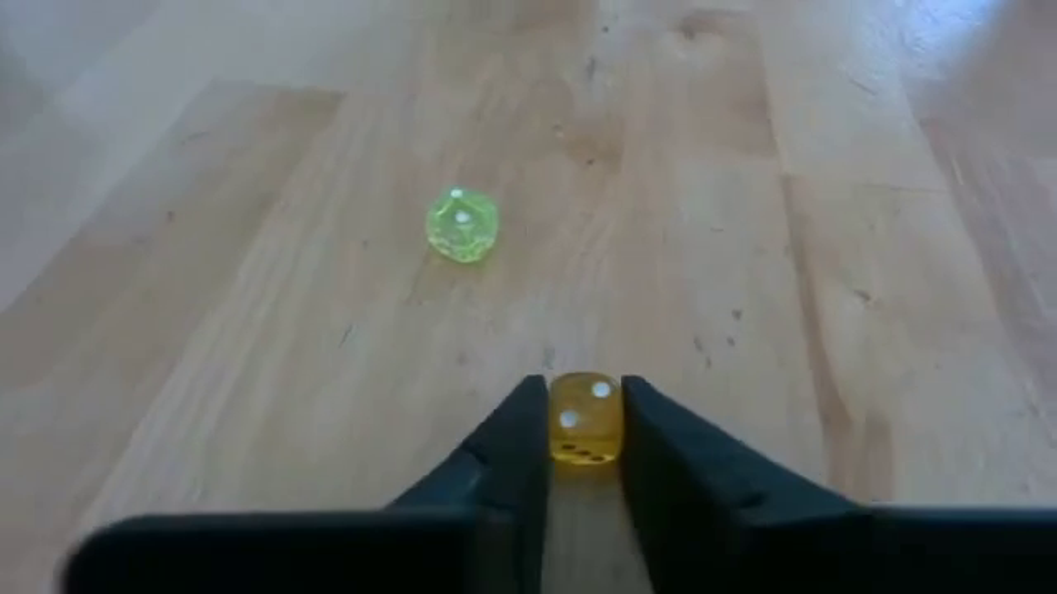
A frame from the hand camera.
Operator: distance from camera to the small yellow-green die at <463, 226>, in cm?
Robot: roughly 11.2 cm
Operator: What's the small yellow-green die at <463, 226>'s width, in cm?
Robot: roughly 1.6 cm
